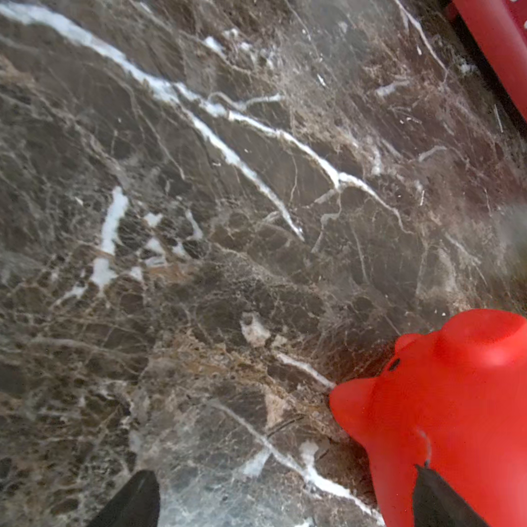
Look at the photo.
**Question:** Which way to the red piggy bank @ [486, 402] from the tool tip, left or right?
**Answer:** right

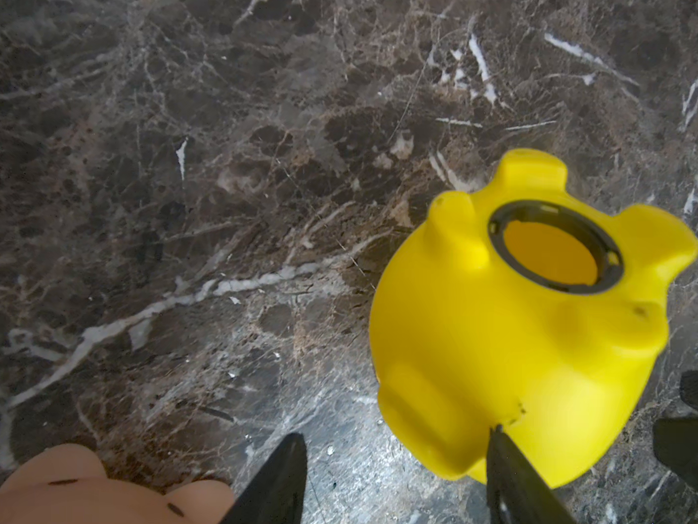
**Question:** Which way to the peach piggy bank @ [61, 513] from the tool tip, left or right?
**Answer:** left

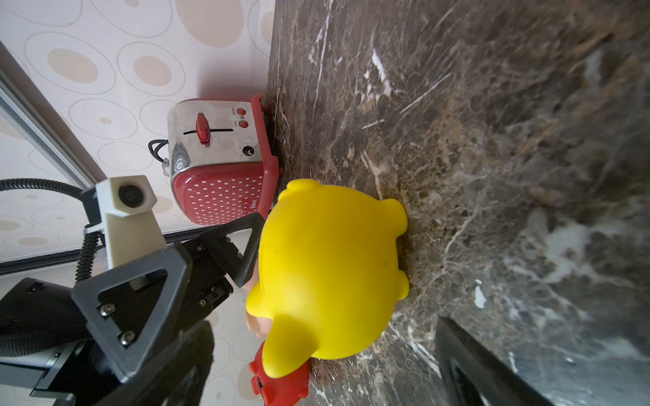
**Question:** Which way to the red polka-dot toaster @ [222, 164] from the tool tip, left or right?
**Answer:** left

